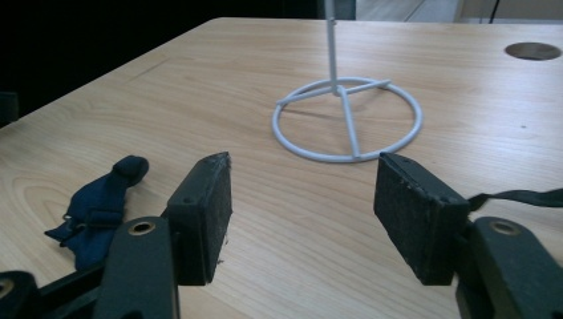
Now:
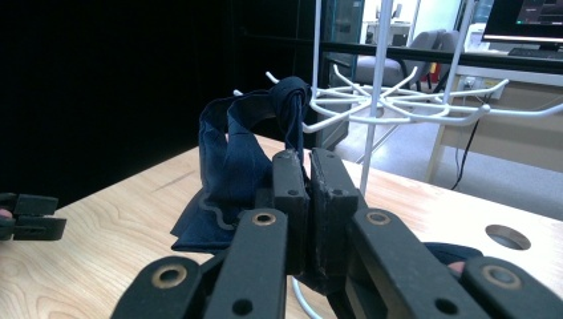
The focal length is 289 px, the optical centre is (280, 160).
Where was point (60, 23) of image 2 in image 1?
out of view
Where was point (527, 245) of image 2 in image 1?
[557, 54]
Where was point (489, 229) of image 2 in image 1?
[510, 49]
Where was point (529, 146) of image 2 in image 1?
out of view
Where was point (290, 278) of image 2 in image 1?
[271, 125]
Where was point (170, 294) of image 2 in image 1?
on the gripper
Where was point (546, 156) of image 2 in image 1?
out of view
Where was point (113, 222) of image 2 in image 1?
[85, 112]
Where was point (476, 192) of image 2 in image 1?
hidden
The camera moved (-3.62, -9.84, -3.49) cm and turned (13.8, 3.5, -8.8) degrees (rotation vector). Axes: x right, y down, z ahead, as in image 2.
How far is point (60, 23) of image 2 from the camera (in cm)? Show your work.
In image 1: out of view, so can't triangulate
Depth by eye ≈ 86.1 cm
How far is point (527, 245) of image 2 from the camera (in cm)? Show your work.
In image 1: (557, 54)
Lens distortion: small
Without the rotation = (557, 54) rotated by (-13.8, -3.5, 8.8) degrees = (522, 169)
Shift in y = 169 - 245 = -76 px
Pixels from centre = 169 - 160 = 9 px
Depth = (focal length × move down - pixels from centre × move ahead) / shift = (289 × (-9.84) - 9 × (-3.49)) / (-76) = (-2843.76 - (-31.41)) / (-76) = -2812.35 / (-76) = 37.0 cm
